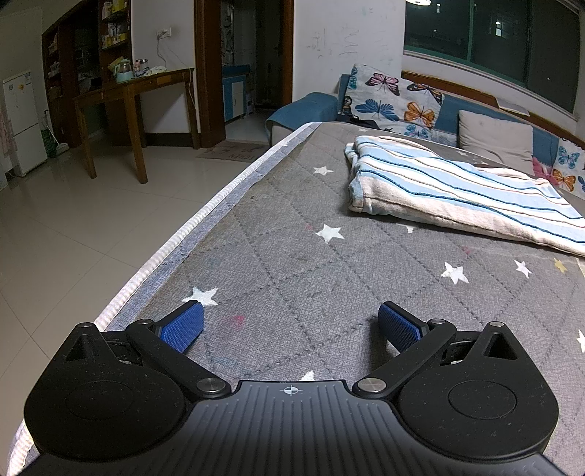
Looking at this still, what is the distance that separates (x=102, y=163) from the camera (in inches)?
87.98

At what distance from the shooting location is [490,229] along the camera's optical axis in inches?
8.60

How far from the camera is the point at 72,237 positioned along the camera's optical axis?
1.308 meters

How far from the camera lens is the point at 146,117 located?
7.590 ft

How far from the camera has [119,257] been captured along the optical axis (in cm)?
119.9

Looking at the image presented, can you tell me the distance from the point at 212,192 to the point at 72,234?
39.02 inches

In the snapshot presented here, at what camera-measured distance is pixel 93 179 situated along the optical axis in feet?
6.363

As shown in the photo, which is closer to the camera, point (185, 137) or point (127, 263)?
point (127, 263)

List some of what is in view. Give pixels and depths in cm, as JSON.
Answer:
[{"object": "grey star-print table", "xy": [292, 226], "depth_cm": 23.5}, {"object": "striped garment", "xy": [457, 193], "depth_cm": 25.6}]

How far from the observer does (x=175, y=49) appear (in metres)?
1.836

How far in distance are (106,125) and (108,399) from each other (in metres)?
4.268

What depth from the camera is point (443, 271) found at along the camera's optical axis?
0.193 meters

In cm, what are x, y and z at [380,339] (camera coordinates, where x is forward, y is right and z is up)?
(14.9, 5.3, -5.8)

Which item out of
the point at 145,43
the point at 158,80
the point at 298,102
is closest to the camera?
the point at 298,102

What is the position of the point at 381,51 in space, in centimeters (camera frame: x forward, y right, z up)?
(149.3, 62.2, 131.2)

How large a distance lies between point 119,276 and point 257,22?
11.796ft

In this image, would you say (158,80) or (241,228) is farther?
(158,80)

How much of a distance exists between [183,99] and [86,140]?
96.6cm
